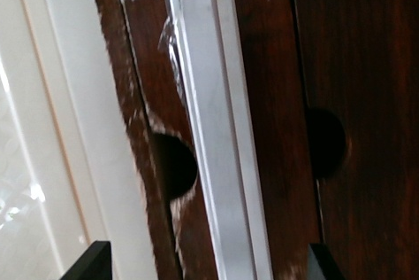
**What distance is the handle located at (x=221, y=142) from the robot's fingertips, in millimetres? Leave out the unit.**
42

